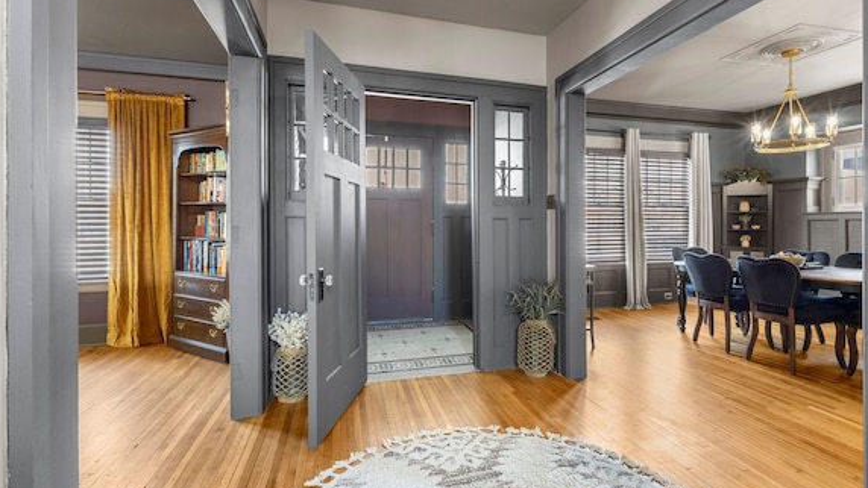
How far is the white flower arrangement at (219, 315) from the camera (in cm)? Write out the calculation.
Edges: (224, 298), (224, 332)
Physical size ≈ 29.1 cm
Size in pixels = 332 − 298 = 34 px
Focal length ≈ 450 px
Depth = focal length × physical size ÷ size in pixels = 450 × 29.1 ÷ 34 = 385.1 cm
